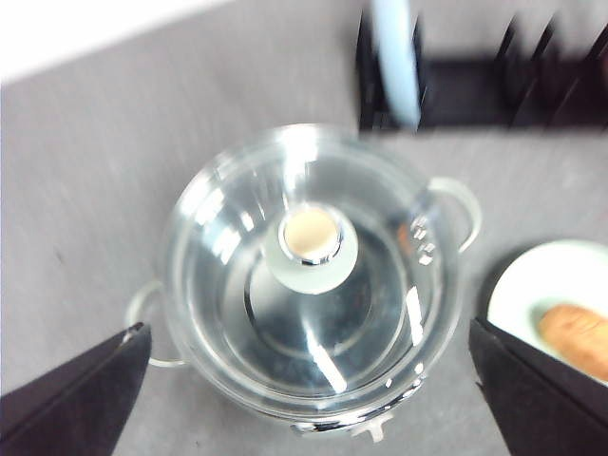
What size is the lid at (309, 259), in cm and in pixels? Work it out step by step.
Physical span ~ 25.0 cm
Opposite edges: (305, 125), (314, 422)
Span in pixels = sqrt((314 - 305)**2 + (422 - 125)**2) = 297 px
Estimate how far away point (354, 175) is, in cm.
40.8
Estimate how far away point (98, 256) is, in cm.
50.6
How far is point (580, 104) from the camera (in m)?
0.586
